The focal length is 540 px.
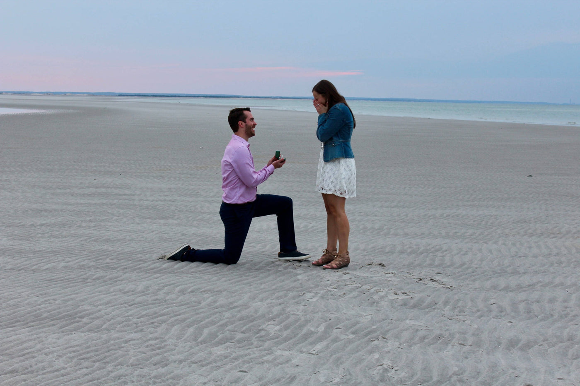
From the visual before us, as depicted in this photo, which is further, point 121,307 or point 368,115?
point 368,115

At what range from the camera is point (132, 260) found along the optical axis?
5859 millimetres

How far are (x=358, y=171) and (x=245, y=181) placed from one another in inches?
329

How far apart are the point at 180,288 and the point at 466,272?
2985 mm

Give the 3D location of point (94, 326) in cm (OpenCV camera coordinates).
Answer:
(-150, 103, 413)

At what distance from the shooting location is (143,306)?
455 centimetres

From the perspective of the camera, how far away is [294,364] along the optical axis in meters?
3.64

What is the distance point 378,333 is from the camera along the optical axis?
4125 millimetres

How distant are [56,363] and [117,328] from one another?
0.61 metres

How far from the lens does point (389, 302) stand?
474 centimetres

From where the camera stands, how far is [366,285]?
5125mm

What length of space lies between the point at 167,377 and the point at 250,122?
9.13ft

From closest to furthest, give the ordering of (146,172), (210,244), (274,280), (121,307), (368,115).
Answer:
1. (121,307)
2. (274,280)
3. (210,244)
4. (146,172)
5. (368,115)

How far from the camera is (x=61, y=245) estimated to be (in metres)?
6.46

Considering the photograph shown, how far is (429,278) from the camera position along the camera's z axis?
546 centimetres

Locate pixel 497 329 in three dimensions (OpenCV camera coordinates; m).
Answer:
(1.64, 1.08, 4.25)

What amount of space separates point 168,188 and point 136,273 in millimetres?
5309

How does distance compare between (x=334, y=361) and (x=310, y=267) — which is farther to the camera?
(x=310, y=267)

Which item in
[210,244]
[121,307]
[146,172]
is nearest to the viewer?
[121,307]

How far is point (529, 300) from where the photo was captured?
488 centimetres

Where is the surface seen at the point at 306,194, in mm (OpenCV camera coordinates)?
(317, 32, 10398)

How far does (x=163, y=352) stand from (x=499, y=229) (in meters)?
5.52

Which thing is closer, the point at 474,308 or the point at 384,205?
the point at 474,308
